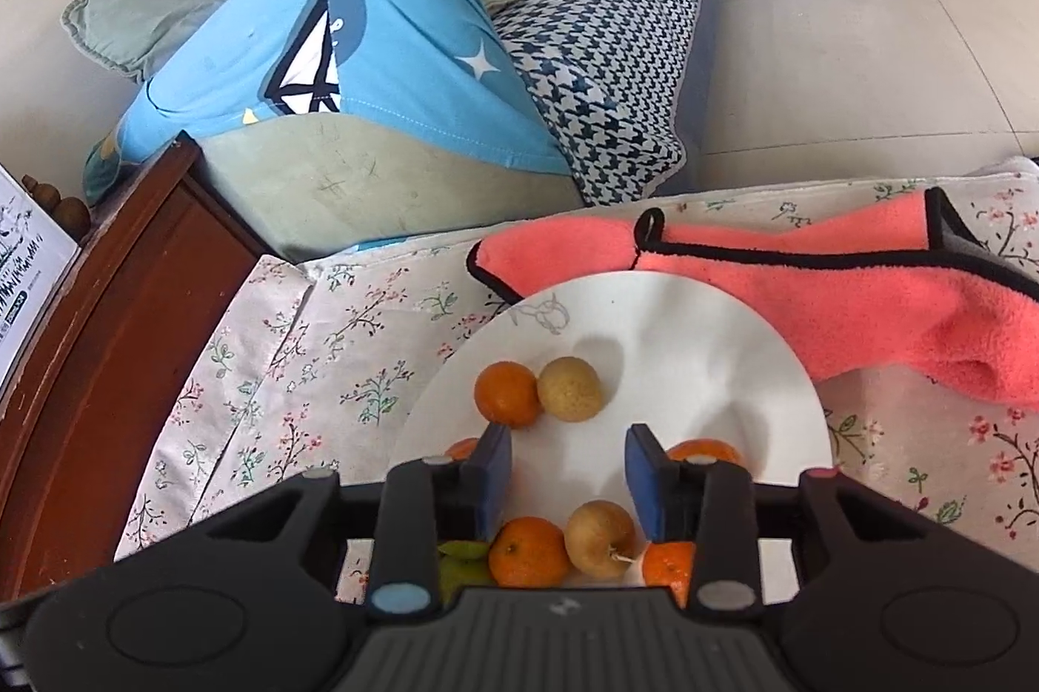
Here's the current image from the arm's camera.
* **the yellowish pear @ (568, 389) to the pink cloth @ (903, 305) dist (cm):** 13.6
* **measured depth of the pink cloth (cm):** 16.9
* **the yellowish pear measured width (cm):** 2.8
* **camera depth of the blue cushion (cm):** 27.8
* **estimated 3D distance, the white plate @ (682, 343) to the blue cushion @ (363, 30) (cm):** 24.7
